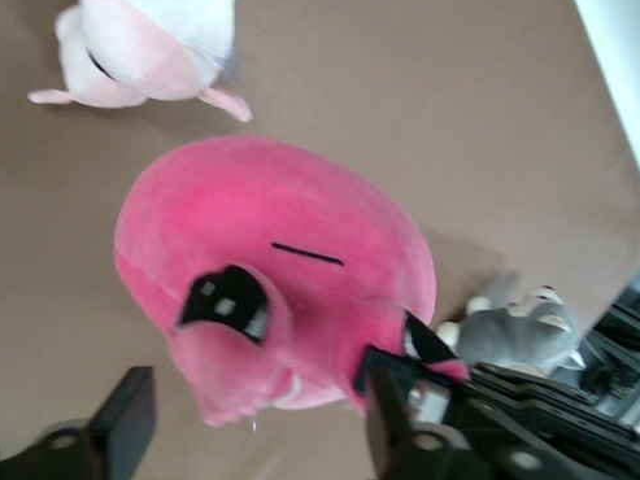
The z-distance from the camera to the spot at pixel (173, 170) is 0.27 meters.
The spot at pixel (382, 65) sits 0.58 meters from the camera.
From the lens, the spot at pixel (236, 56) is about 0.50 meters away.
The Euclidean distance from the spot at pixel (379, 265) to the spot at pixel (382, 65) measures 0.41 meters.
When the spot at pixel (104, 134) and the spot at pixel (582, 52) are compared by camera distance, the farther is the spot at pixel (582, 52).
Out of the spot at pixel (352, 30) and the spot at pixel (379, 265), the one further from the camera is the spot at pixel (352, 30).
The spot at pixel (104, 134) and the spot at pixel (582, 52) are 0.67 meters apart.
